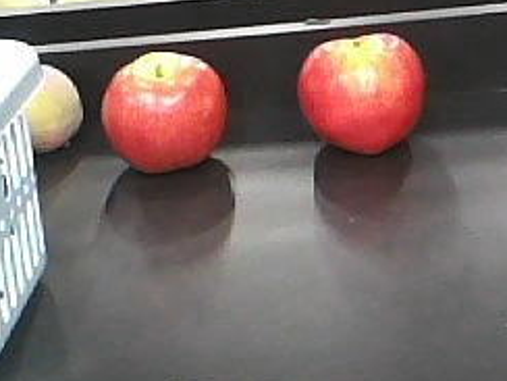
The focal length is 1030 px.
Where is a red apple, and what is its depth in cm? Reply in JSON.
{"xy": [362, 84], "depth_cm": 76.5}
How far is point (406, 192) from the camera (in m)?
0.74
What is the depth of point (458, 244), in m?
0.67
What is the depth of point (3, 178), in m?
0.60
